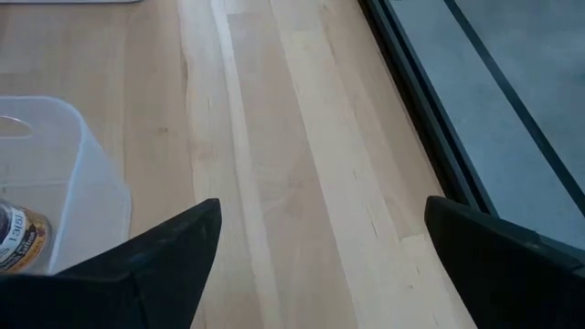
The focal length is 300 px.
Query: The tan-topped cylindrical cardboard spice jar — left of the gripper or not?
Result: yes
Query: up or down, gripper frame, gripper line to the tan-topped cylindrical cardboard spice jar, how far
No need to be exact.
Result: 4 cm down
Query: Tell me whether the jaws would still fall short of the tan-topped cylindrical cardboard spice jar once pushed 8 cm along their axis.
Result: no
